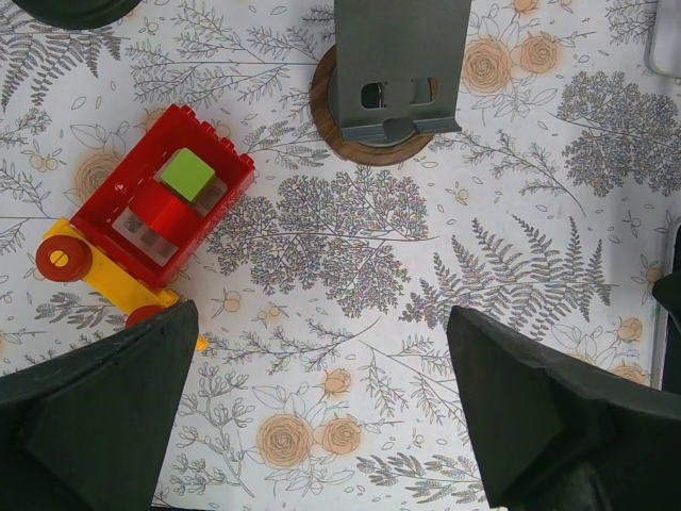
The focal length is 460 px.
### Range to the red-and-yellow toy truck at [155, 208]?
28.7 cm

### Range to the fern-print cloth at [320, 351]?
32.4 cm

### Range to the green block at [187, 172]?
28.5 cm

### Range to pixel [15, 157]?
30.5 cm

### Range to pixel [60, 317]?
30.9 cm

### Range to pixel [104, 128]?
30.9 cm

